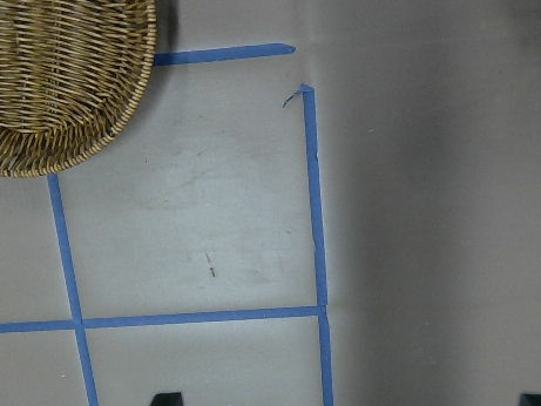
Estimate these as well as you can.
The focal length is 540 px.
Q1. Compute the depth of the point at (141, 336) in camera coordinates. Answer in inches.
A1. 21.0 in

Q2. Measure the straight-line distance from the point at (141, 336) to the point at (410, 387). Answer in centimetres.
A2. 26.8 cm

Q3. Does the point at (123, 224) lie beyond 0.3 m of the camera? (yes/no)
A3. yes

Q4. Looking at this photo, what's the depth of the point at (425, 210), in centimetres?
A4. 48.2 cm

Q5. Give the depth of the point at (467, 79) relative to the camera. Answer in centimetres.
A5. 45.8 cm

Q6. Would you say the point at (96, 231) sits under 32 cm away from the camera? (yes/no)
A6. no

